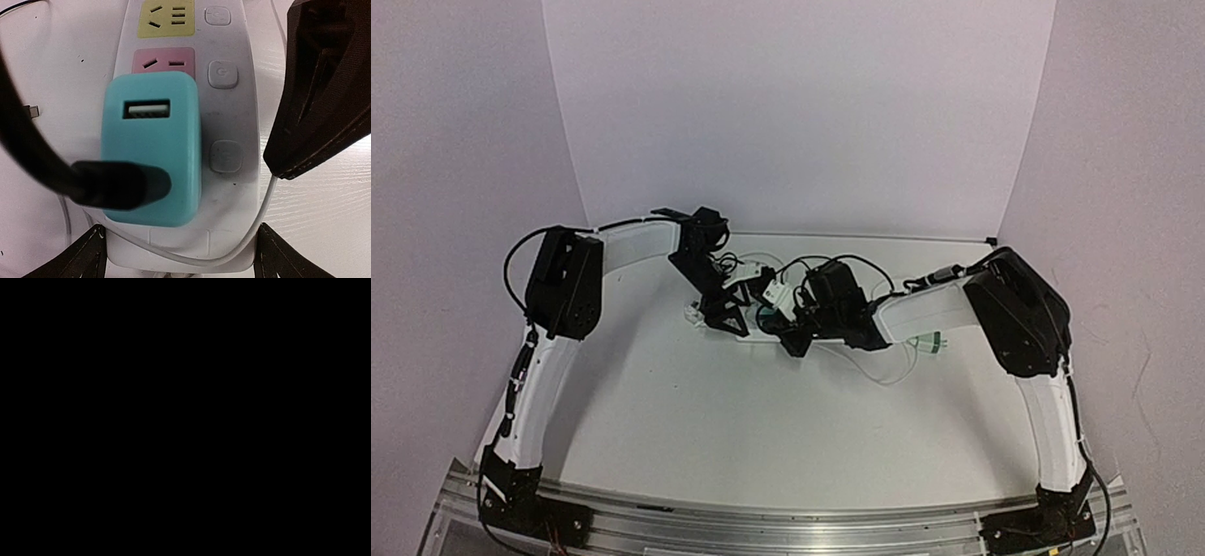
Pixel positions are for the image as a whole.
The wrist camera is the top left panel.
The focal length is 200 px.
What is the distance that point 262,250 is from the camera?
79 millimetres

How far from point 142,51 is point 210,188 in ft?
0.26

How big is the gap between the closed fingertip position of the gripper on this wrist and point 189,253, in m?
0.01

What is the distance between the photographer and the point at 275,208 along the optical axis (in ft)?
0.40

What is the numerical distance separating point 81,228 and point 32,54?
0.483ft

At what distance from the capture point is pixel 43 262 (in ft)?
0.34

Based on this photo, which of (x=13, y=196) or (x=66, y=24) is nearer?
(x=13, y=196)

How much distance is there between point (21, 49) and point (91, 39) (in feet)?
0.25

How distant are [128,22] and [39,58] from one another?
8.9 cm

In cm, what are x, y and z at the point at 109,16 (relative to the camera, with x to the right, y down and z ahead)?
(-5.9, -10.0, 13.7)

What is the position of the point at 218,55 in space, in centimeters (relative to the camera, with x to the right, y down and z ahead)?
(2.1, -4.3, 9.9)

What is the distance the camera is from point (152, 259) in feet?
0.28

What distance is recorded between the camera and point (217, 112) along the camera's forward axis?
94 millimetres

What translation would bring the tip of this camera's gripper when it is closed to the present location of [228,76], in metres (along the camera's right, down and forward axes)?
(0.026, -0.083, 0.004)

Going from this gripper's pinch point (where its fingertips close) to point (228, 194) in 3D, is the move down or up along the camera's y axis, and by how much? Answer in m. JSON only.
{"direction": "up", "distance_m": 0.025}

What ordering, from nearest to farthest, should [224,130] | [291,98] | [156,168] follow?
[156,168] < [291,98] < [224,130]

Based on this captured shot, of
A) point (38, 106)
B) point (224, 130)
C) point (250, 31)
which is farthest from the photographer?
point (250, 31)

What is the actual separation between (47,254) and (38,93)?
123mm

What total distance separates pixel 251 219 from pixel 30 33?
0.23 meters

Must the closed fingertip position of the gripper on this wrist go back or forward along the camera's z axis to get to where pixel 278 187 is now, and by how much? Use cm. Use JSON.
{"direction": "forward", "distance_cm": 3.2}

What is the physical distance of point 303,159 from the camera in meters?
0.06

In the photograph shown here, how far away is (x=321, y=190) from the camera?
5.02 inches

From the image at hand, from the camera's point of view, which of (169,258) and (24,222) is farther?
(24,222)

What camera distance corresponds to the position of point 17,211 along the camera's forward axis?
4.25 inches

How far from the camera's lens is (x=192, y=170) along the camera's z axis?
0.148 ft

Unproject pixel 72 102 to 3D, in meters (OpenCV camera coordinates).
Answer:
(-0.076, -0.023, 0.124)
